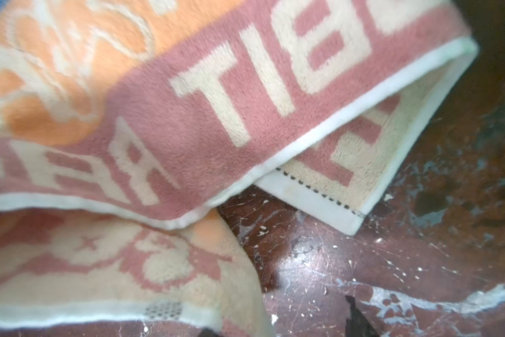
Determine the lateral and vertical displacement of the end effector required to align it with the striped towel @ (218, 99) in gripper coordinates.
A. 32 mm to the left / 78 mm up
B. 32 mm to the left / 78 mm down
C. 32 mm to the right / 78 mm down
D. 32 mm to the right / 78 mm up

A

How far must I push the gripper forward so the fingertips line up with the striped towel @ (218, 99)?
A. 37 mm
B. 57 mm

B

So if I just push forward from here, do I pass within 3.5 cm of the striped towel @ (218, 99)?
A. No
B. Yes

A

